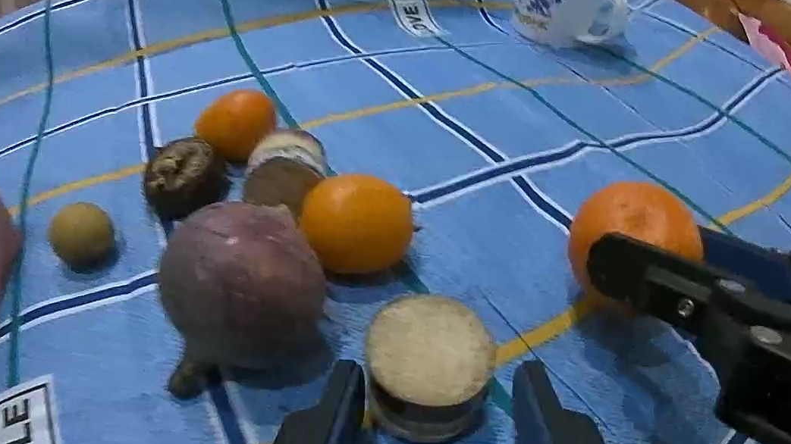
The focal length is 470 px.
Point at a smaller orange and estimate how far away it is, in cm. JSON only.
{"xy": [356, 219], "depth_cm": 15.0}
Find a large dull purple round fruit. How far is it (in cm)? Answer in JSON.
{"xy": [242, 280], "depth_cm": 10.8}
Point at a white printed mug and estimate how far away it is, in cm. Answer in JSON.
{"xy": [571, 0], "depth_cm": 34.6}
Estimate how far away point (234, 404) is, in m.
0.124
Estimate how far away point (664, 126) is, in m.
0.297
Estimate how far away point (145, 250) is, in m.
0.161
